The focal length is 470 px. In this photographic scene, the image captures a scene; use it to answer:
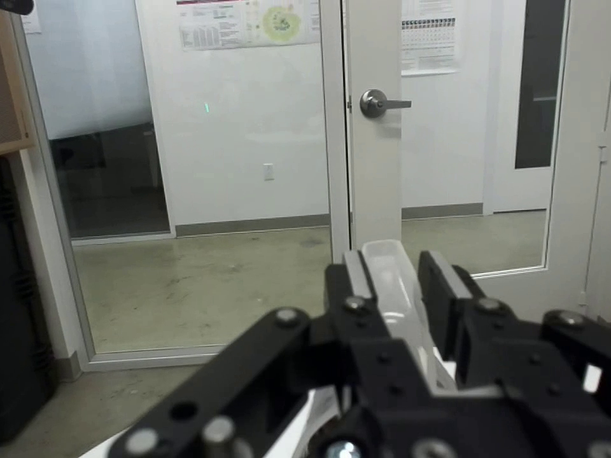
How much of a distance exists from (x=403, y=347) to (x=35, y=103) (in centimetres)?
194.7

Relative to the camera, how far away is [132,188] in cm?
293.7

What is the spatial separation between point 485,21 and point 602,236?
4.179 feet

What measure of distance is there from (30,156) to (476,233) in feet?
6.812

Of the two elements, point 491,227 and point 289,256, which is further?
point 289,256

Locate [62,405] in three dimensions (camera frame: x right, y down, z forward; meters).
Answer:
(-0.910, 0.663, 1.750)

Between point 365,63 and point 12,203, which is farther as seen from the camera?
point 12,203

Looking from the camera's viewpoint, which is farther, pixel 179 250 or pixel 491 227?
pixel 179 250

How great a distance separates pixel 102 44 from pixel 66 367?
178.2 cm

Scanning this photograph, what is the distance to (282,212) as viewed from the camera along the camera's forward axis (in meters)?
2.859

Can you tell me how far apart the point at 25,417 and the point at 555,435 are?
6.489 feet

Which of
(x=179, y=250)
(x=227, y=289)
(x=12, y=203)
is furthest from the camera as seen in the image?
(x=179, y=250)

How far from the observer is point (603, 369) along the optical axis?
0.109m

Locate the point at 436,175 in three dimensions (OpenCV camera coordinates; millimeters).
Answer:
(728, -296, 2601)

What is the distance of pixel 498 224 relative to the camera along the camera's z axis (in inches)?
100.40

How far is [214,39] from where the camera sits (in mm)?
2629

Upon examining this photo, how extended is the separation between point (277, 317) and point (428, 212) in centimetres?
264.5

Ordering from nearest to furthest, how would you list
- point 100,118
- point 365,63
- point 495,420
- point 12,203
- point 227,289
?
point 495,420 < point 365,63 < point 12,203 < point 227,289 < point 100,118

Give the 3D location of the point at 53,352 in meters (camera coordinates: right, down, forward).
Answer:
(-1.015, 0.499, 1.879)

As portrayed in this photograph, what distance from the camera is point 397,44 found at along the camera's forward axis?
1492 millimetres

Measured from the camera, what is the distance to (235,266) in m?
2.726

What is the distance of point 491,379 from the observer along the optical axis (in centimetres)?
10.6

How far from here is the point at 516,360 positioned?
3.90 inches
